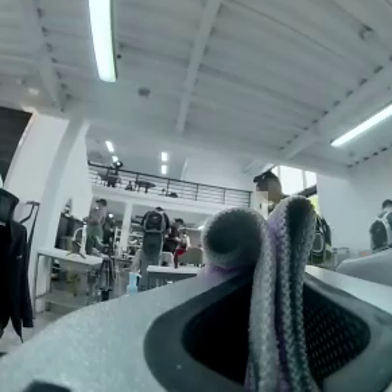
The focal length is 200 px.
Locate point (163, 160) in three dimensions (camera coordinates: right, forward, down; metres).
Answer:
(-0.687, 4.367, -0.714)

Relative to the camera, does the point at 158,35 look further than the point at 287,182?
No

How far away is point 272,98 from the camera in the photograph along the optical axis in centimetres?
232.5

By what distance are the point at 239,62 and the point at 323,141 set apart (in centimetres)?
213.7

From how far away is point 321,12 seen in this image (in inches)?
43.03

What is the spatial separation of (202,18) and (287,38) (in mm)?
831

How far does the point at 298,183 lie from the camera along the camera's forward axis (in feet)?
16.278

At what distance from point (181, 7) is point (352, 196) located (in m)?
4.676

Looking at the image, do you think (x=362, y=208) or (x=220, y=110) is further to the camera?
(x=362, y=208)

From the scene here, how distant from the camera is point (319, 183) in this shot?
4.688 meters

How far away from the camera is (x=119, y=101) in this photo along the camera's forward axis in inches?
115.78

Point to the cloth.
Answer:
(279,299)

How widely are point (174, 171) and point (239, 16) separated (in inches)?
139.47

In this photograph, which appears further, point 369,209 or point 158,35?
point 369,209

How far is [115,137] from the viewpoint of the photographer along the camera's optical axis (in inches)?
145.29

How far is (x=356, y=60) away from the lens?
138.4 cm

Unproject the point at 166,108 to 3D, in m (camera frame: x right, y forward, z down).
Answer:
(-0.485, 2.938, -1.264)

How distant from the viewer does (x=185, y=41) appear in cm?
179.2
